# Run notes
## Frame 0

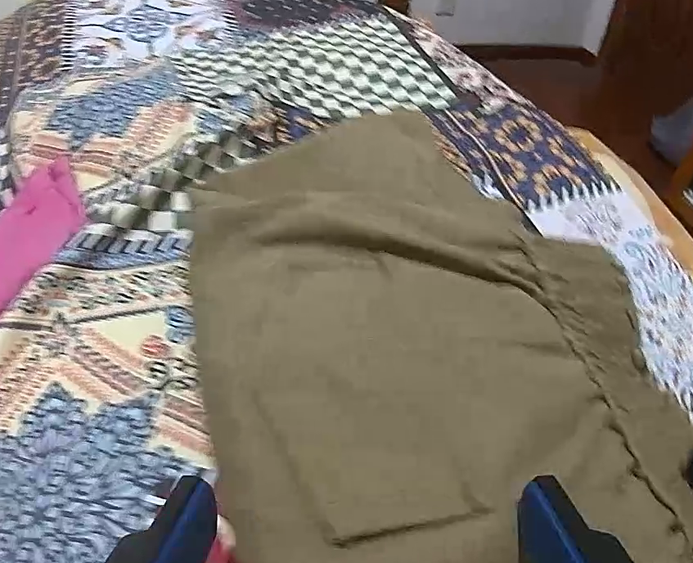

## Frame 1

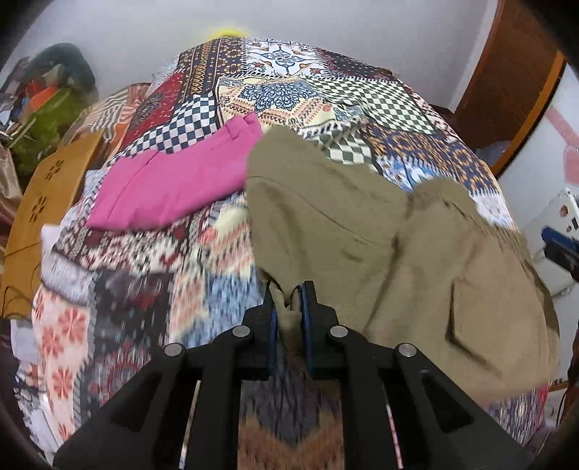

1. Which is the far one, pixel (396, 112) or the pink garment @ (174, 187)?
Pixel (396, 112).
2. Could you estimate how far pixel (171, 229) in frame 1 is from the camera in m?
0.203 m.
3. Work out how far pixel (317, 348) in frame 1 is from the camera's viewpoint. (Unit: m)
0.070 m.
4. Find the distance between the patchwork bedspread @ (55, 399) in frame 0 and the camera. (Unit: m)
0.206 m.
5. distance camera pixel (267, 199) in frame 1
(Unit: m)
0.147 m.
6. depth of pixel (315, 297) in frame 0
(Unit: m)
0.193 m.
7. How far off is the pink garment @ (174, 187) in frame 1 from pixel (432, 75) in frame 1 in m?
2.209 m.
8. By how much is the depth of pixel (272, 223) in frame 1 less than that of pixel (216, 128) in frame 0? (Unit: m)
0.210 m.
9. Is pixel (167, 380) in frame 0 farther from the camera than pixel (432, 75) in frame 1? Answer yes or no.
No.
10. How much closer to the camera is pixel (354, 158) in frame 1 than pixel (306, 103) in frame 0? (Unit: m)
0.192 m.
